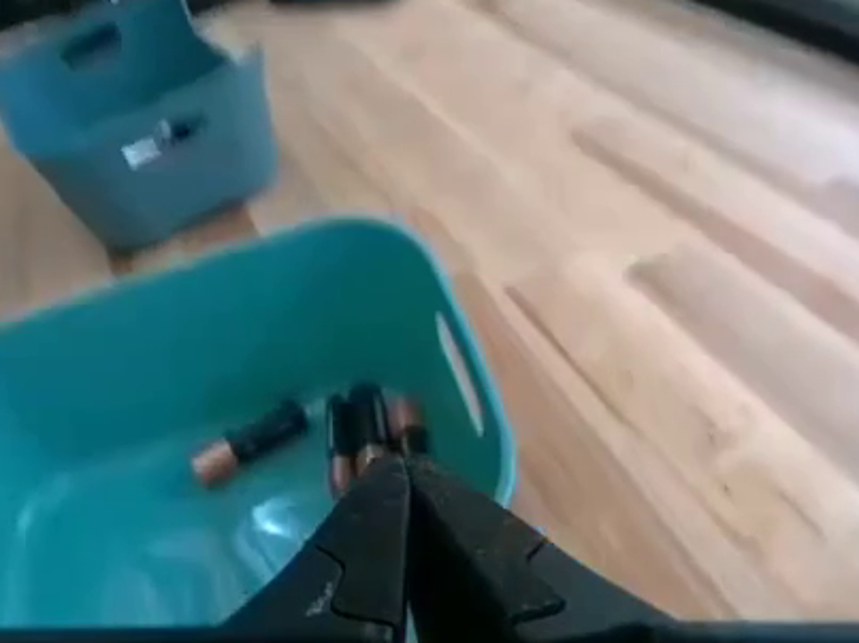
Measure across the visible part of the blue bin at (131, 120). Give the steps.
True size: about 13.3 cm
Edge pixels: (42, 176), (259, 50)
Size in the image = sqrt((259 - 42)^2 + (176 - 50)^2) = 251 px
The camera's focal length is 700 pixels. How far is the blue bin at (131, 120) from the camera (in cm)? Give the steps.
Depth = focal length * true size / size in the image = 700 * 13.3 / 251 = 37.1 cm
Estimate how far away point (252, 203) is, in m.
0.422
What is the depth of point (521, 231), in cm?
34.6
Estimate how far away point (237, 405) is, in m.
0.294
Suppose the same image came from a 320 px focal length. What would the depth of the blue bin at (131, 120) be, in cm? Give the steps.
Depth = focal length * true size / size in the image = 320 * 13.3 / 251 = 17.0 cm
